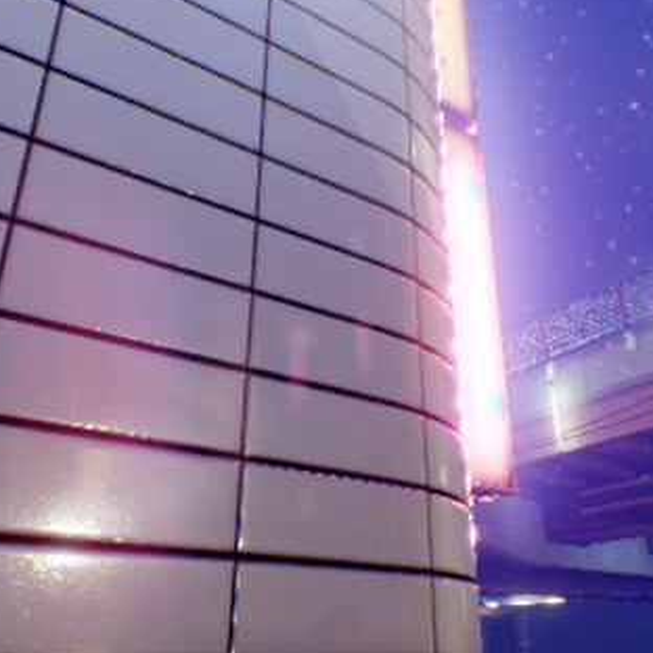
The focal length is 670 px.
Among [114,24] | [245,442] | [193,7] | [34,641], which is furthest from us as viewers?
[193,7]

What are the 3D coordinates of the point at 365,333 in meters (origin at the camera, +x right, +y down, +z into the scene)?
(0.14, 0.03, 2.40)

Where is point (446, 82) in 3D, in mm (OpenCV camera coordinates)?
(1152, -2317, 6506)

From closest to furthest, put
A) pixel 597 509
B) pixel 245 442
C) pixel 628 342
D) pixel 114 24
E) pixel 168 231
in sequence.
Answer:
pixel 245 442 → pixel 168 231 → pixel 114 24 → pixel 628 342 → pixel 597 509

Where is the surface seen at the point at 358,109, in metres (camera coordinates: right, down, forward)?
(0.14, -0.90, 2.84)

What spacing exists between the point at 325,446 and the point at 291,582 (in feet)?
1.42

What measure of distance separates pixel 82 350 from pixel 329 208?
1104mm

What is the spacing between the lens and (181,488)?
5.97 feet

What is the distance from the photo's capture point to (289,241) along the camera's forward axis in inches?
93.1

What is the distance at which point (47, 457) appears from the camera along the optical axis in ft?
5.47

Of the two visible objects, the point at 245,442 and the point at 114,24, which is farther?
the point at 114,24

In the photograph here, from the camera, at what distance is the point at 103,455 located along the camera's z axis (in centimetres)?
174

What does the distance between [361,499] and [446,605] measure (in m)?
0.49

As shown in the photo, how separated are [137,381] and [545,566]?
72.5ft

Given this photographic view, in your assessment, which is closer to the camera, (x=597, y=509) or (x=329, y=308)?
(x=329, y=308)

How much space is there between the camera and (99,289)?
1.91m

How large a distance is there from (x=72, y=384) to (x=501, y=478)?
3872 millimetres

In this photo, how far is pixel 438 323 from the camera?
2.73m

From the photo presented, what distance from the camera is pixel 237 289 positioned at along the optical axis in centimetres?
217

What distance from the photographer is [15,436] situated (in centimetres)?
164

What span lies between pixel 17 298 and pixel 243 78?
4.08 feet

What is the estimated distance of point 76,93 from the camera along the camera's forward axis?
6.94 ft

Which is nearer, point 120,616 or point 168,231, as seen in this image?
point 120,616
